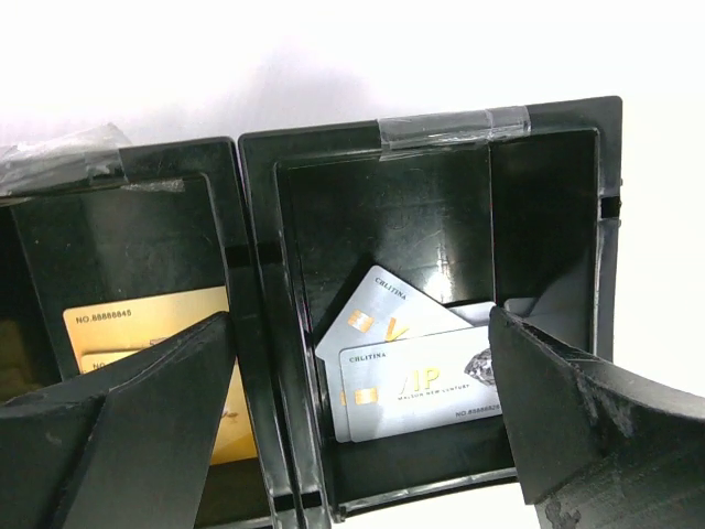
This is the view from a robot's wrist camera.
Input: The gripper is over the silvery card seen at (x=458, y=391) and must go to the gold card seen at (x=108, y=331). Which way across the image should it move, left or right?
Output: left
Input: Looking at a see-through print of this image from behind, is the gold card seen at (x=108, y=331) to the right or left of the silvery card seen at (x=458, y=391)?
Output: right
